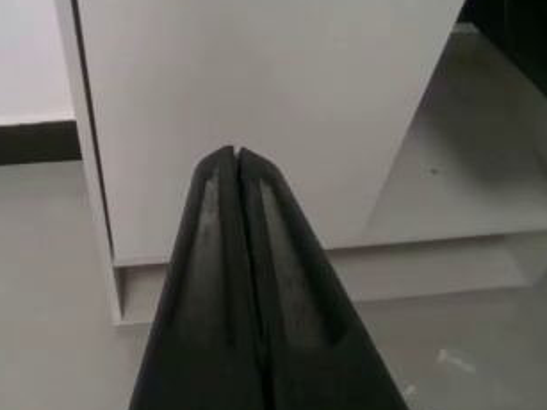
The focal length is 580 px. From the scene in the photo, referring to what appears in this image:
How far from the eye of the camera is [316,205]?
1.549ft

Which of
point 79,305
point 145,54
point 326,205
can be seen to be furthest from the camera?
point 79,305

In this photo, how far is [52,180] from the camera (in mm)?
647

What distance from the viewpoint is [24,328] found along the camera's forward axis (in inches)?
21.92

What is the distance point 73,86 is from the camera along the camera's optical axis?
0.320m

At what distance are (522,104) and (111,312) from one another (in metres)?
0.464

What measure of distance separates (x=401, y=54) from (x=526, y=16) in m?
0.082

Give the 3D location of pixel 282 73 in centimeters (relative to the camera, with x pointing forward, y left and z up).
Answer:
(35.4, -0.4, 7.9)

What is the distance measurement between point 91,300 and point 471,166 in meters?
0.398

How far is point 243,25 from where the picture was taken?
320mm

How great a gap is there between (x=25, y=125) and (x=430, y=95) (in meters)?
0.434

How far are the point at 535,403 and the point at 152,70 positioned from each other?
0.520 metres

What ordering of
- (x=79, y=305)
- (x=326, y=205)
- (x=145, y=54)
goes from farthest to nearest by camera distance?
(x=79, y=305)
(x=326, y=205)
(x=145, y=54)

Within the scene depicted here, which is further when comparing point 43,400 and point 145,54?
point 43,400

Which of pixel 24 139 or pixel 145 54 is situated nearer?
pixel 145 54

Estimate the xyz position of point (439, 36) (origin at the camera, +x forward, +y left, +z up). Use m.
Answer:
(0.361, -0.097, 0.101)

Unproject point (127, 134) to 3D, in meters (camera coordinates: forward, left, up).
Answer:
(0.362, 0.094, 0.045)

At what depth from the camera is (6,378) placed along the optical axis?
529 millimetres

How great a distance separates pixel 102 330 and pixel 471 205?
37.3 cm

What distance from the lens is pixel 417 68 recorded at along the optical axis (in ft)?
1.237

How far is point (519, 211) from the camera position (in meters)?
0.562

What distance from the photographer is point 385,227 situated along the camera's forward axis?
53.9 cm

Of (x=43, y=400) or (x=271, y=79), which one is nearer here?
(x=271, y=79)
